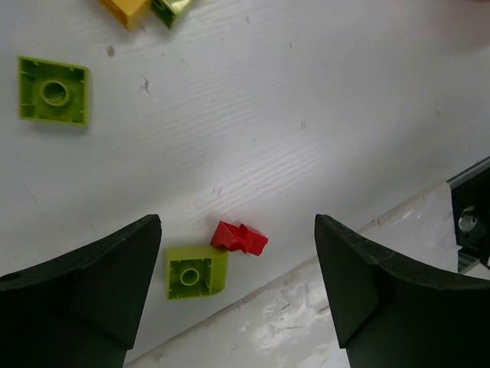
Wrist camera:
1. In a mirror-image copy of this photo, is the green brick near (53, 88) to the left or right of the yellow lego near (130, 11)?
right
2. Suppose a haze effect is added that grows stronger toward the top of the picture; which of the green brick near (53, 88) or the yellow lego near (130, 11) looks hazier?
the yellow lego
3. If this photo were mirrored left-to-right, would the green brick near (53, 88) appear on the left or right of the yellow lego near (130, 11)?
right
